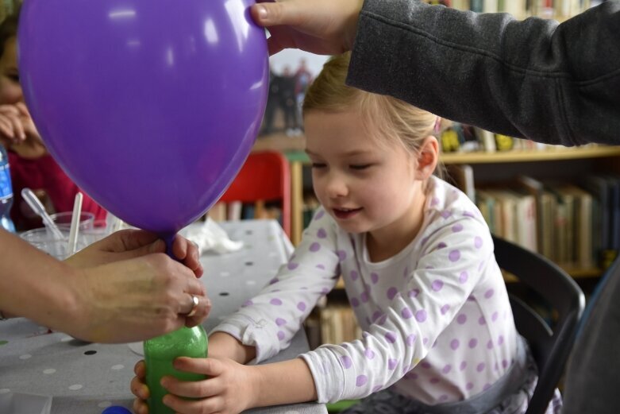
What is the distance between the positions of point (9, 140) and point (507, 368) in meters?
1.07

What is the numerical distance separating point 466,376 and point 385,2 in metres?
0.60

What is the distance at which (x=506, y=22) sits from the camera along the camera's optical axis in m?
0.62

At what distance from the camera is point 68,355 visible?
809 mm

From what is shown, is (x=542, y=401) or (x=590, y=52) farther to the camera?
(x=542, y=401)

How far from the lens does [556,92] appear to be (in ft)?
1.87

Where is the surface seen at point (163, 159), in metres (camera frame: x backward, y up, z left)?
(-0.56, 0.04, 0.13)

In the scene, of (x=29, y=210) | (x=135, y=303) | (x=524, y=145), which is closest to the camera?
(x=135, y=303)

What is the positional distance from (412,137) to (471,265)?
246mm

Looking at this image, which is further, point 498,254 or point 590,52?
point 498,254

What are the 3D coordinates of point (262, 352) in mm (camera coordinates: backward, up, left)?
(-787, -183, 60)

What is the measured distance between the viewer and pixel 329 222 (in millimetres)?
1062

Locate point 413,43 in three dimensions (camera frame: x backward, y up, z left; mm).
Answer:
(-636, 167, -106)

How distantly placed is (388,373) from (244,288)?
360 mm

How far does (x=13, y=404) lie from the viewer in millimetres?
677

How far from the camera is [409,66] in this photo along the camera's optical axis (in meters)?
0.65

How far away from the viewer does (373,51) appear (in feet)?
2.14

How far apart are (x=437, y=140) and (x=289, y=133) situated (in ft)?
4.43

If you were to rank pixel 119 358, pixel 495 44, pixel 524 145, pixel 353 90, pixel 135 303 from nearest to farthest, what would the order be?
pixel 135 303, pixel 495 44, pixel 119 358, pixel 353 90, pixel 524 145

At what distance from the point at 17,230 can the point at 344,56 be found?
32.1 inches

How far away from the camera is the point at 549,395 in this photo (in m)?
0.85

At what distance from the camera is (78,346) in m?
0.83

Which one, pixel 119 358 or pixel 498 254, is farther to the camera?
pixel 498 254
